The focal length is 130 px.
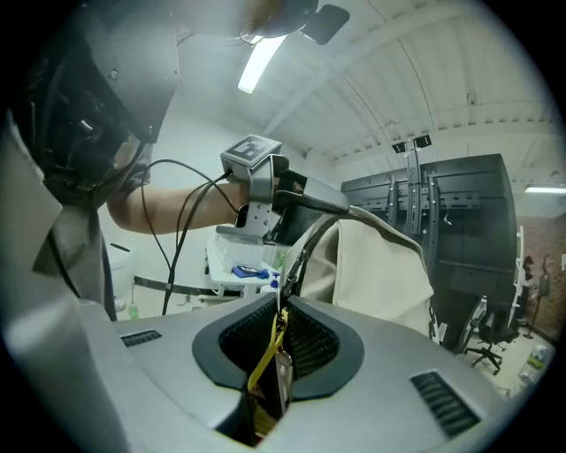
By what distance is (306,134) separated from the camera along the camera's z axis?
2218 mm

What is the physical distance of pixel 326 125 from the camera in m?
1.89

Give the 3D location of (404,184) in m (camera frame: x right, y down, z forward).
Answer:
(0.701, -0.231, 0.592)

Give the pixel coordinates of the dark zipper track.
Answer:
(306, 251)

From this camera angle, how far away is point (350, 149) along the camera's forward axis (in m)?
2.32

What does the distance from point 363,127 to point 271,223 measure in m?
2.57

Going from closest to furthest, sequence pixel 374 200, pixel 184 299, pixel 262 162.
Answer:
pixel 262 162
pixel 374 200
pixel 184 299

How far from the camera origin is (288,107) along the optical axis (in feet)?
4.97

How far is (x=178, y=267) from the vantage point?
1540mm

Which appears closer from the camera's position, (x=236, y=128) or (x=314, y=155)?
(x=236, y=128)

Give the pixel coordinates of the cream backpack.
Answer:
[379,264]

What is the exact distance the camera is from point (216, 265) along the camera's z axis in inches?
35.66

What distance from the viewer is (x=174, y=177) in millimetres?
1489

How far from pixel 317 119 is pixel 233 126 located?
1.37 metres

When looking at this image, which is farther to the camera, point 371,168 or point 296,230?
point 371,168

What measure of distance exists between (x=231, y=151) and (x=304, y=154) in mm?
2856

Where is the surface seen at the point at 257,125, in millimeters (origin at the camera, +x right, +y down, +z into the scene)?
(-444, -1783, 2048)

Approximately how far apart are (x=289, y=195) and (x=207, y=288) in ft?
7.16

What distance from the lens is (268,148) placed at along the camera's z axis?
0.16 metres
